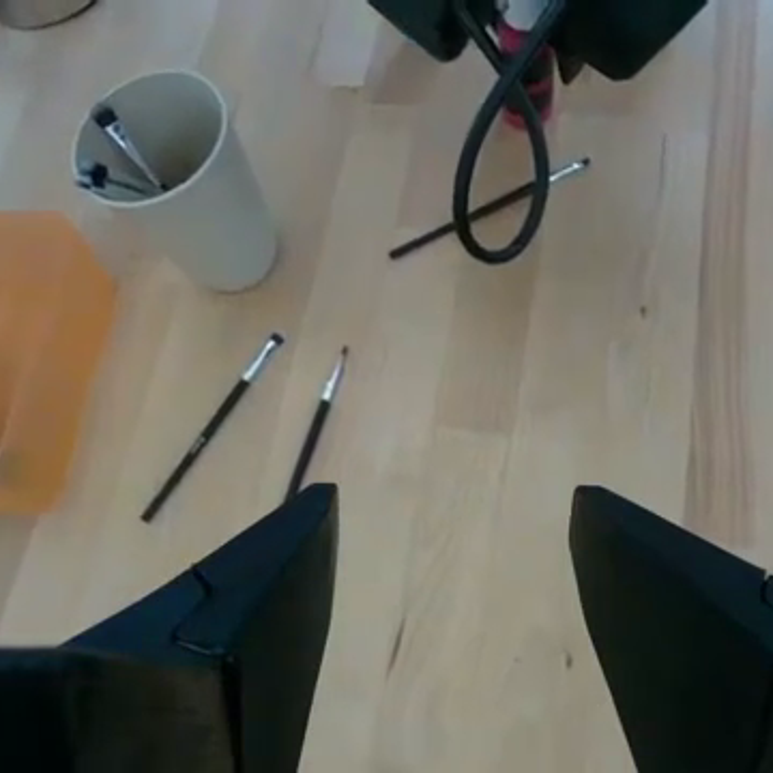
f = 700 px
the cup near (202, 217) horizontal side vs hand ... Left
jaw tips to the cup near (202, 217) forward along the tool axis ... 28.4 centimeters
